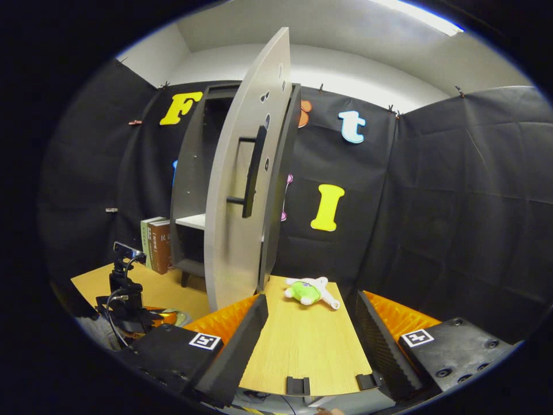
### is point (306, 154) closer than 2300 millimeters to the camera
yes

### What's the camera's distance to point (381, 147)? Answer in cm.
approximately 104 centimeters

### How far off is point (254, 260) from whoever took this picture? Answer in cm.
approximately 50 centimeters

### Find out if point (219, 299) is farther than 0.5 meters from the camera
no

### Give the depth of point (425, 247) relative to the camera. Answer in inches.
approximately 26 inches

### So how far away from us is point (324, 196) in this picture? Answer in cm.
approximately 107 centimeters

